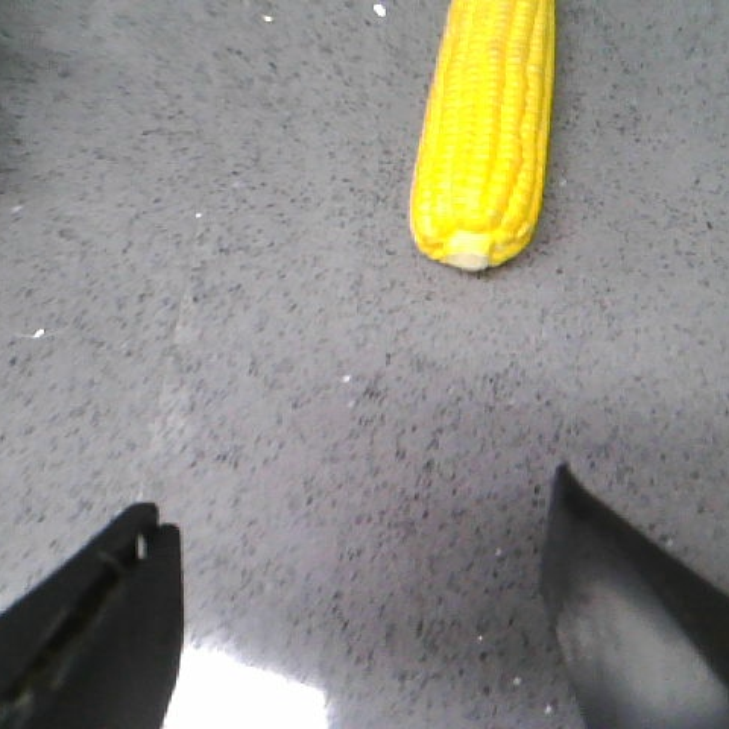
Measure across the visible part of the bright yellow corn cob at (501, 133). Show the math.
Physical size ≈ 4.8 cm
Edge pixels: (425, 124), (547, 139)
Size in pixels = √((547 − 425)² + (139 − 124)²) = 123 px
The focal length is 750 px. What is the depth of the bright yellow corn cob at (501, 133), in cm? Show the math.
Distance = focal length × physical size / size in pixels = 750 × 4.8 / 123 = 29.3 cm
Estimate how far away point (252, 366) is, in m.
0.303
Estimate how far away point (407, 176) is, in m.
0.328
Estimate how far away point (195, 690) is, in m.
0.267
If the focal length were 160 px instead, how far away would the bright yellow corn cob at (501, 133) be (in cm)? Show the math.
Distance = focal length × physical size / size in pixels = 160 × 4.8 / 123 = 6.2 cm
